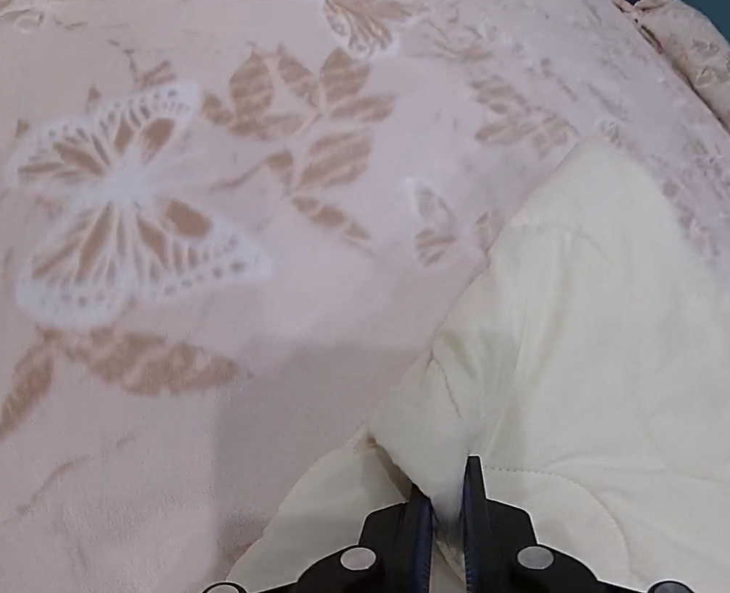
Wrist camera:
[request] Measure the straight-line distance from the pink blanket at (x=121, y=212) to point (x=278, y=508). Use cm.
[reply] Close to 11.2 cm.
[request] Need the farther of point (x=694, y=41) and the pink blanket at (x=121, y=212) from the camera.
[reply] The farther one is point (x=694, y=41).
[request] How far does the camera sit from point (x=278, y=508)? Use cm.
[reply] It's 12.0 cm away.
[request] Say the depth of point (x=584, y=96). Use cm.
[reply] Its depth is about 36.3 cm.
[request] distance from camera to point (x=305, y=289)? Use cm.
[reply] The camera is 15.9 cm from point (x=305, y=289).
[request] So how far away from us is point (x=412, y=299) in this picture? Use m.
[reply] About 0.177 m.
